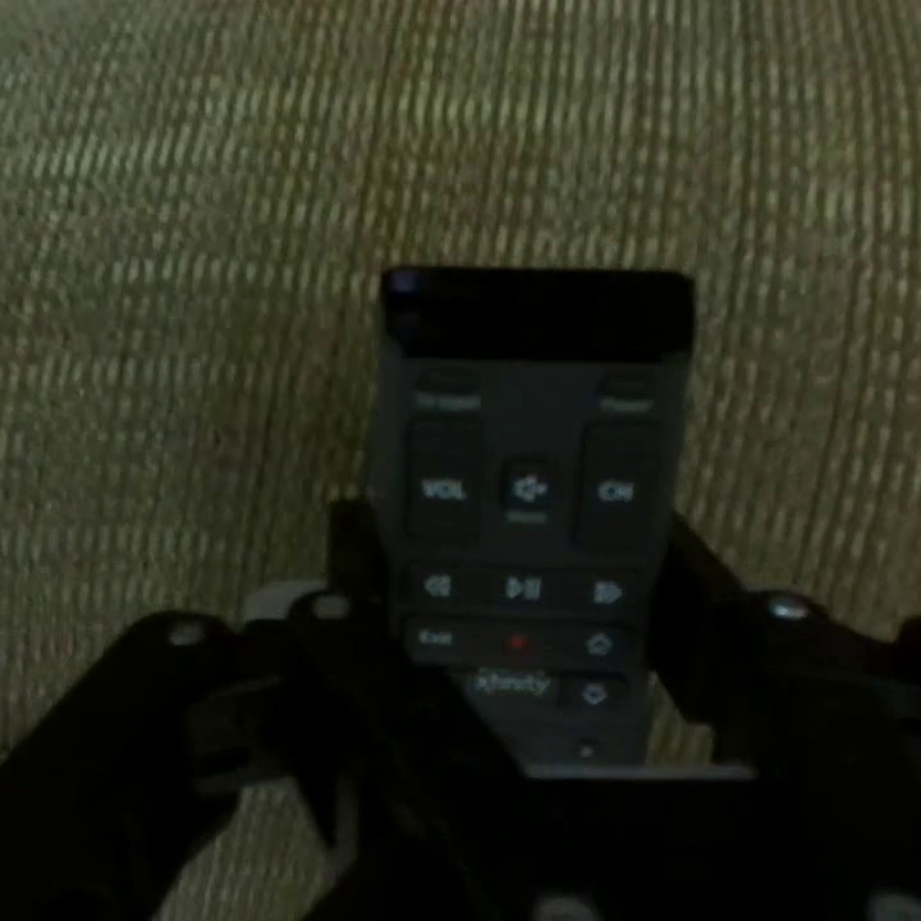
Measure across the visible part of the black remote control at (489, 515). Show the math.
Actual span ≈ 4.5 cm
Opposite edges: (373, 507), (666, 529)
Apparent span = √((666 - 373)² + (529 - 507)²) = 294 px
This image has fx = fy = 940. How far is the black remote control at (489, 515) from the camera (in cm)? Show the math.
Depth = focal length × actual span / apparent span = 940 × 4.5 / 294 = 14.4 cm
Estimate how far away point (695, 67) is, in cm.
19.6
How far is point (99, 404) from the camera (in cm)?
19.1
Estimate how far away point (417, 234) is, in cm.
18.8
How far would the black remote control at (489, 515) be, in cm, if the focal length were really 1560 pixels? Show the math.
Depth = focal length × actual span / apparent span = 1560 × 4.5 / 294 = 23.9 cm
